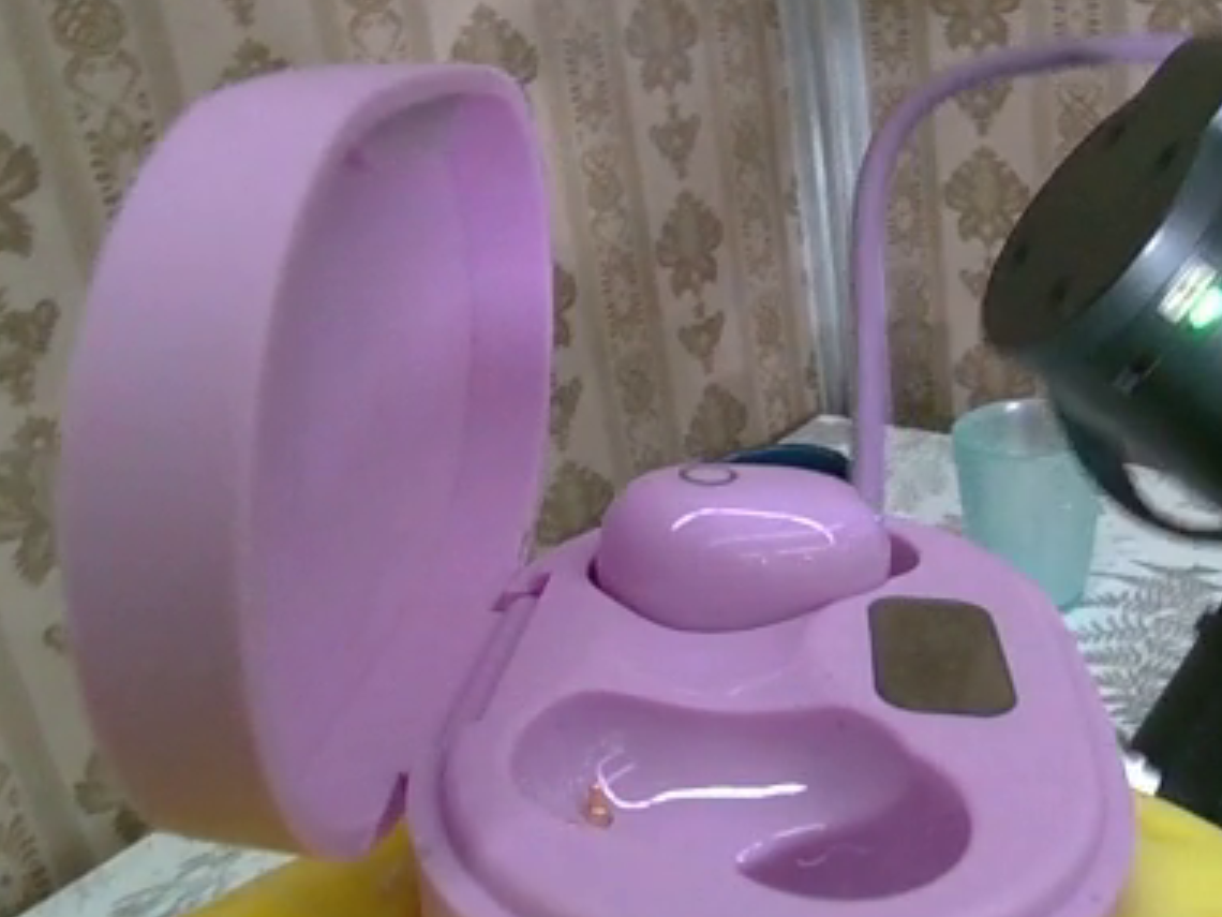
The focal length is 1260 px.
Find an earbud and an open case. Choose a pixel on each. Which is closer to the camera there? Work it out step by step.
Earbud: at (741, 545), depth ≈ 8.5 cm
Open case: at (789, 915), depth ≈ 5.5 cm
Comparison: 5.5 < 8.5
Closer: open case
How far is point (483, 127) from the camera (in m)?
0.085
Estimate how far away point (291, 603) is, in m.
0.065
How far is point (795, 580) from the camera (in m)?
0.085
